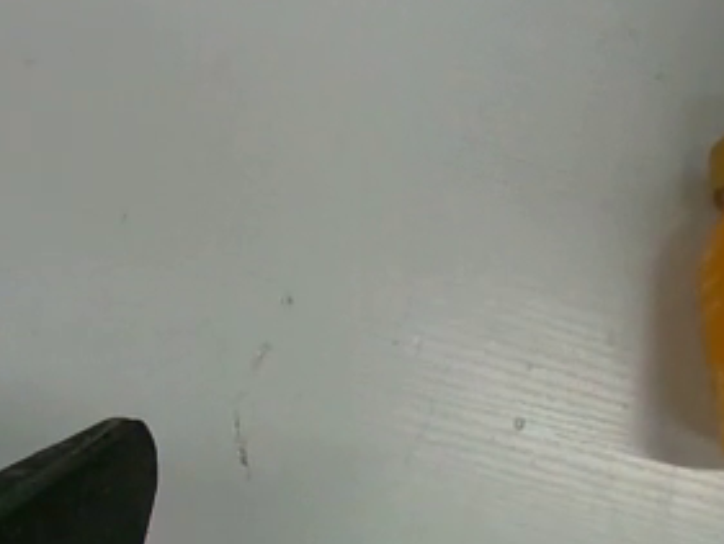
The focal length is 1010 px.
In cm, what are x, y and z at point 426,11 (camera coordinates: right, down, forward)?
(2.4, -9.5, 37.3)

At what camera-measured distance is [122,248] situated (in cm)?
35.2

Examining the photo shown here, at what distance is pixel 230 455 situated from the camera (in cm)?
34.4

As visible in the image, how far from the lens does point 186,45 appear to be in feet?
1.198

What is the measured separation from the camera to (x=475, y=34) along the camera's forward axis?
37.3 cm

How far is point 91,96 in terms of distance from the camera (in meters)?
0.360

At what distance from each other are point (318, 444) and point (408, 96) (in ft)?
0.419

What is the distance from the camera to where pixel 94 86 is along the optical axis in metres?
0.361

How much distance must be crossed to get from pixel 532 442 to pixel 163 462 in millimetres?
126

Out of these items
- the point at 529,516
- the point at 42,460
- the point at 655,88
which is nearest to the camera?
the point at 42,460

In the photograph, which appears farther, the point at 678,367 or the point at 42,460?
the point at 678,367

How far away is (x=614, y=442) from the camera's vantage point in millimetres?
352

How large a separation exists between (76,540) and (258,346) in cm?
22.2

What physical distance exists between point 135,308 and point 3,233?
0.161ft

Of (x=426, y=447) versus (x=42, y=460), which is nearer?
(x=42, y=460)

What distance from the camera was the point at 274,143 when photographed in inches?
14.23

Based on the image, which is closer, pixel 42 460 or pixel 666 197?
pixel 42 460

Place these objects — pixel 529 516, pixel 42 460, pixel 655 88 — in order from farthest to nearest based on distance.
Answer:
pixel 655 88, pixel 529 516, pixel 42 460

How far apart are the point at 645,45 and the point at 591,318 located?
10.8 centimetres

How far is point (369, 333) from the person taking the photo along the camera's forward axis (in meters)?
0.353

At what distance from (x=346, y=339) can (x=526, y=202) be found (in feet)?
0.269

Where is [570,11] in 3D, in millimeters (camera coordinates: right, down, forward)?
(79, -98, 377)

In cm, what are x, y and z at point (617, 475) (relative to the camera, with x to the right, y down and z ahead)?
(9.2, 7.3, 35.1)
